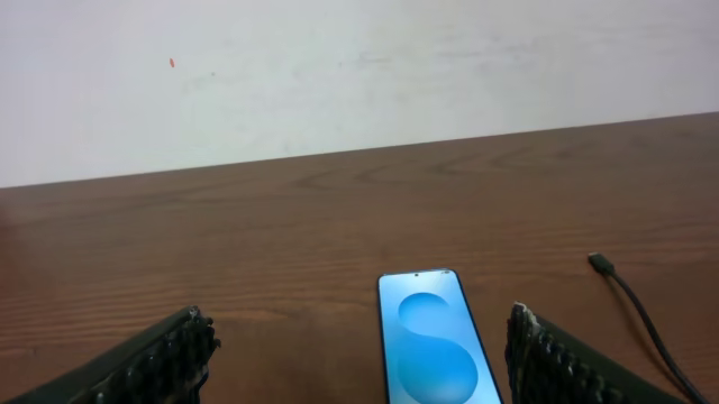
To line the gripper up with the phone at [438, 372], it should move 5.4 centimeters to the right and 14.6 centimeters down.
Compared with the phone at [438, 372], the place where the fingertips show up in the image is higher.
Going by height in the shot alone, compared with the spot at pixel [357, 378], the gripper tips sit higher.
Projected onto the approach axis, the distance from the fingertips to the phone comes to 10.5 centimeters.
